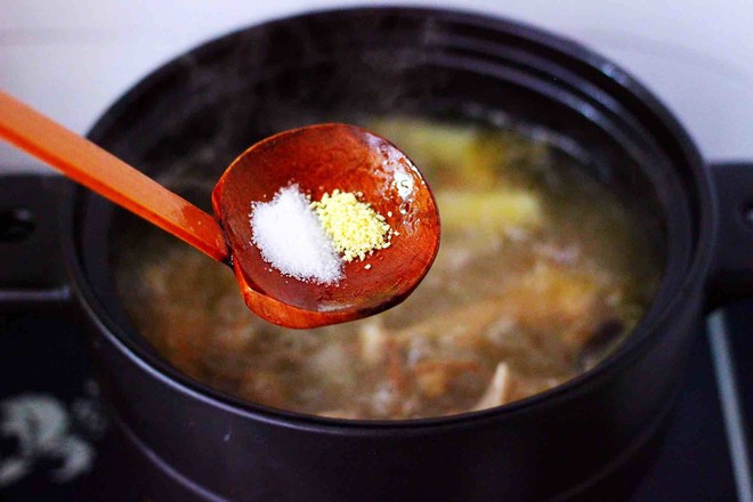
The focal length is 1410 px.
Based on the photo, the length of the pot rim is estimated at 209 millimeters.
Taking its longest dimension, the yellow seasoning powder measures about 26 millimeters.
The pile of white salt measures 22 millimeters across.
